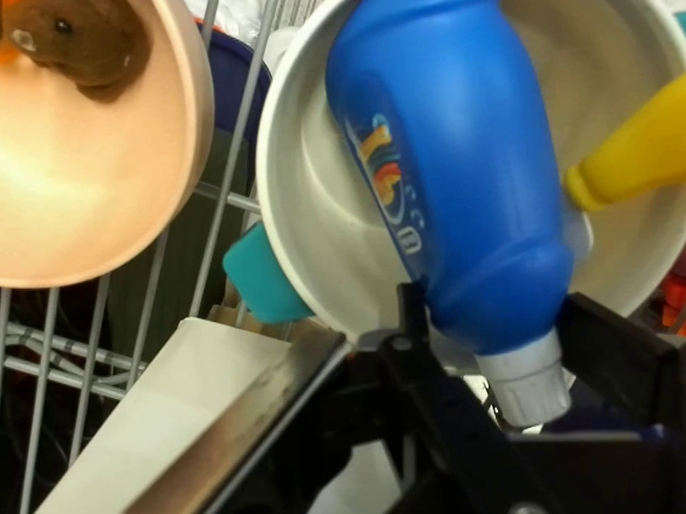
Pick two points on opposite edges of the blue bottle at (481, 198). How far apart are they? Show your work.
Real size ≈ 4.9 cm
Opposite edges: (394, 240), (555, 163)
Size in the image = √((555 − 394)² + (240 − 163)²) = 178 px
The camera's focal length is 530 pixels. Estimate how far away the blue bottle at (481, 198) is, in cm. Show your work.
Depth = focal length × real size ÷ size in the image = 530 × 4.9 ÷ 178 = 14.6 cm
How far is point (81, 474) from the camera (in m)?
0.15
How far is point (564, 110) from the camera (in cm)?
18.5
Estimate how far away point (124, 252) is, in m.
0.17
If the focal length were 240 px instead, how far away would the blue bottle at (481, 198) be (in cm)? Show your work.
Depth = focal length × real size ÷ size in the image = 240 × 4.9 ÷ 178 = 6.6 cm
